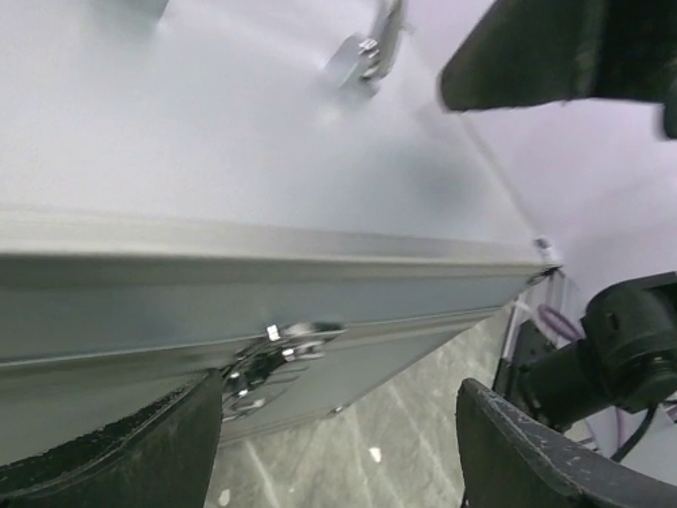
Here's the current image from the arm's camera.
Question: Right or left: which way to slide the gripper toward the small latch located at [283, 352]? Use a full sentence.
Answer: With respect to the fingers, the small latch located at [283, 352] is located on the left.

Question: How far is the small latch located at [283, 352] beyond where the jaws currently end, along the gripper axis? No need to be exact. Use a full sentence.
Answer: The axial distance from the jaws to the small latch located at [283, 352] is 1 cm.

